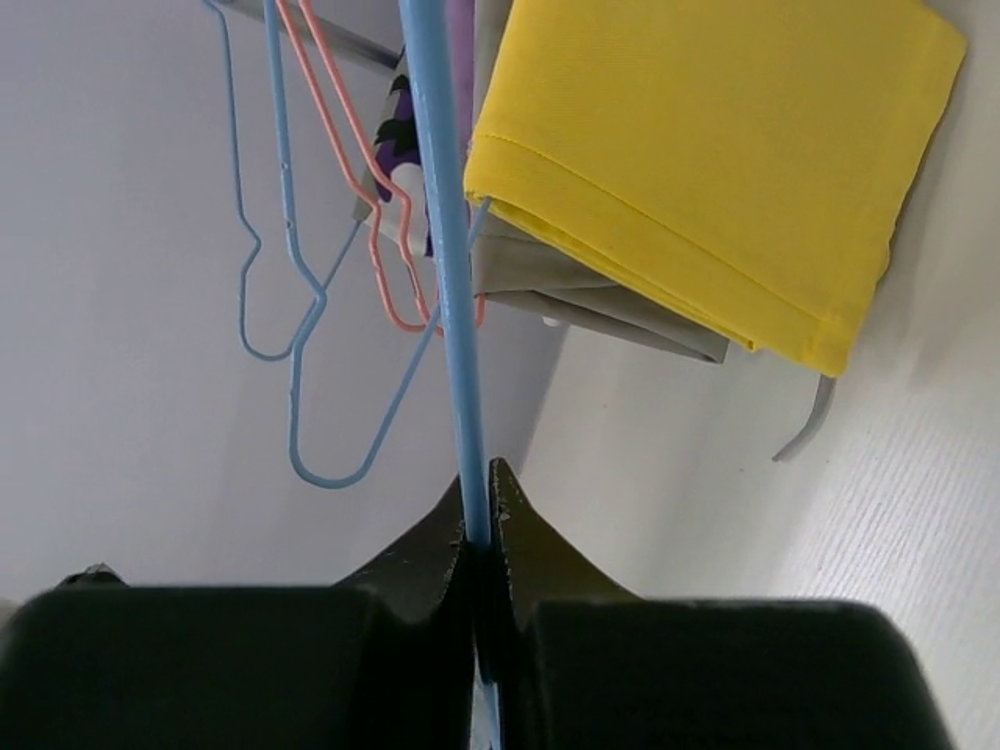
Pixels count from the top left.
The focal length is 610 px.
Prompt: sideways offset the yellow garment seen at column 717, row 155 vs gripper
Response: 11.0 cm right.

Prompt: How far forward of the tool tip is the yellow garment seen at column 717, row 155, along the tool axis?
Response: 19.3 cm.

